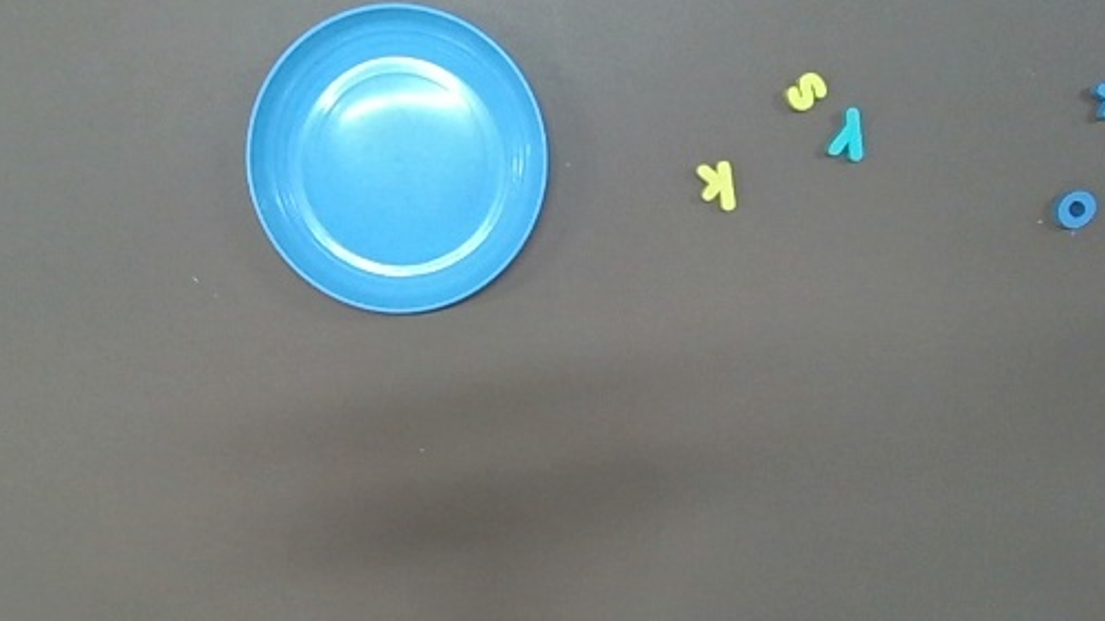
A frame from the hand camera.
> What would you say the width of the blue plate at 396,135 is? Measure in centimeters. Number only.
19.6
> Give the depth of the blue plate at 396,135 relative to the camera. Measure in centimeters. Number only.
57.2
